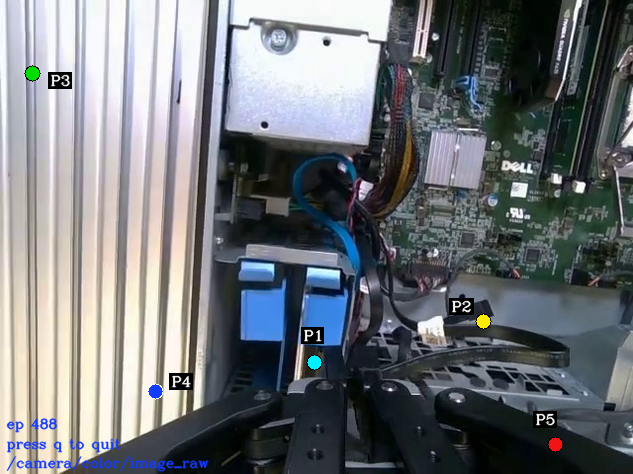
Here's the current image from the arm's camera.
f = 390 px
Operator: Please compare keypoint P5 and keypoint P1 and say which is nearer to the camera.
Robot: Keypoint P5.
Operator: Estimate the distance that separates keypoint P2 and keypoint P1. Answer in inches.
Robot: 8.2 inches.
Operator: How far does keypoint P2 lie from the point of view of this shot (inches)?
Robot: 13.7 inches.
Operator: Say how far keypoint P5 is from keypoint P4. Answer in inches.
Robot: 14.0 inches.
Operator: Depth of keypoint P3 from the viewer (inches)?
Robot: 12.4 inches.
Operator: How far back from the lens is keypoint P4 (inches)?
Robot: 14.2 inches.
